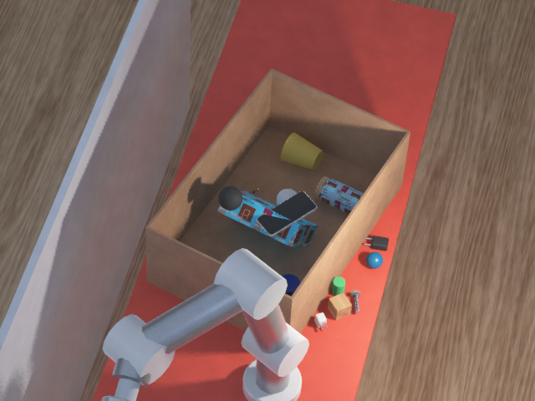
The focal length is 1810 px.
1. does the camera sit more than 190 centimetres from the charger at x=379, y=243
Yep.
2. Would the ball at x=230, y=198 be more than 200 centimetres from the camera in this shot?
Yep.
3. 800 centimetres: is the block at x=339, y=306 farther than that from the camera?
Nope.
4. How long would a straight line from the block at x=339, y=306 to the cylinder at x=338, y=286 be, in centimeters?
Around 6 centimetres.
5. what depth is the cylinder at x=338, y=286 at
(in centimeters)
Around 441 centimetres.
6. How far back from the lens is the point at x=512, y=228, in centimeters?
Around 544 centimetres.
7. Is the point at x=426, y=143 nearer the camera than the point at x=292, y=158 is?
Nope.
8. Please report the distance between the lens and the point at x=417, y=90. (in centimeters)
Around 488 centimetres.
